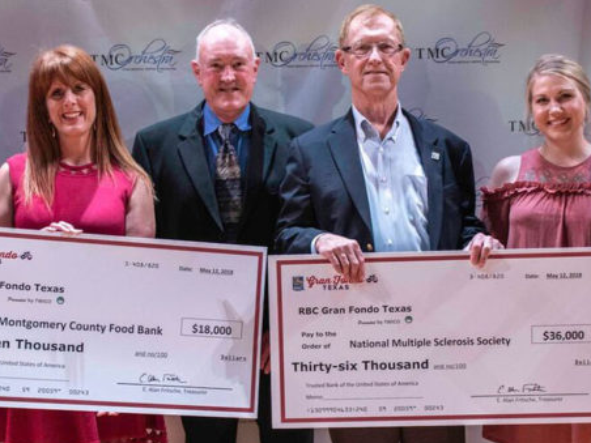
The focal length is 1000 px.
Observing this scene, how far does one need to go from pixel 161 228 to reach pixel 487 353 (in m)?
1.11

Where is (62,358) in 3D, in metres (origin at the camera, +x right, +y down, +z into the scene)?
(-0.64, 0.38, 2.71)

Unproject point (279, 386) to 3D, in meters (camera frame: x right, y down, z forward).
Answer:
(-0.05, 0.47, 2.85)

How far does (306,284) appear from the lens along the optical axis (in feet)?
9.31

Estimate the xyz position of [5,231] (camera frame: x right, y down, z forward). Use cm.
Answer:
(-79, 3, 267)

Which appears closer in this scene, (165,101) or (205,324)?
(205,324)

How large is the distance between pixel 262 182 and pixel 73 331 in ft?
2.79

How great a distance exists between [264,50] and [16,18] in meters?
0.93

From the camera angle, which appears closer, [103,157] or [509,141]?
[103,157]

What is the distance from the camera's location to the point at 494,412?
9.56ft

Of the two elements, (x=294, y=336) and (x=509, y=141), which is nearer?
(x=294, y=336)

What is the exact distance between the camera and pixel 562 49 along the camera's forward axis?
403 cm

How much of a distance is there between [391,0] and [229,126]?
957mm

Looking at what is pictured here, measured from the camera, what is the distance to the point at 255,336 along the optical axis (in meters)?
2.83

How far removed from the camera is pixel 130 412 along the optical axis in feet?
8.94

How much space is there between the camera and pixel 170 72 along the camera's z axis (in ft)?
12.4

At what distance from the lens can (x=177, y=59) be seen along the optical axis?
3.79m

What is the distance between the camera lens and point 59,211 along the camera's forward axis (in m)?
2.82

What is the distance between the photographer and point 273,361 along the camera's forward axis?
287 centimetres

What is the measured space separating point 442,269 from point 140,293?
0.85 metres

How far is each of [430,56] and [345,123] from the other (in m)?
1.02
